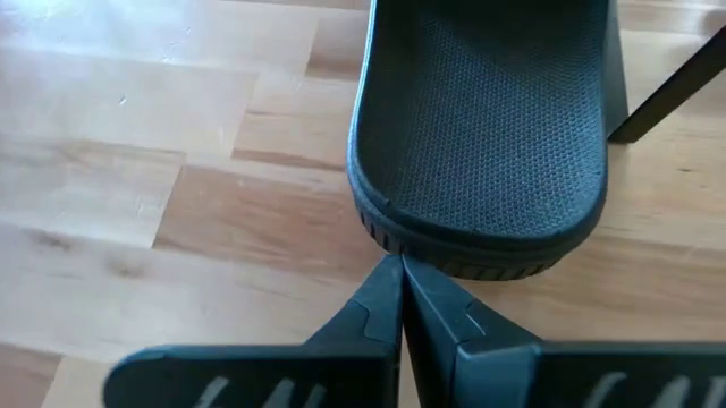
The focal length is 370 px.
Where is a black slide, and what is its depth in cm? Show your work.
Position in the image: (478, 152)
Edge pixels: (350, 137), (606, 140)
Size in pixels = √((606 - 350)² + (140 - 137)²) = 256 px
Physical size ≈ 8.5 cm
Depth = focal length · physical size / size in pixels = 370 · 8.5 / 256 = 12.3 cm
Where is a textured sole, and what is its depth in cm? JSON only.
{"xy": [459, 266], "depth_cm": 11.6}
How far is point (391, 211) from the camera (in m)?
0.114
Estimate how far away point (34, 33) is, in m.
0.199
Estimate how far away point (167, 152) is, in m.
0.166
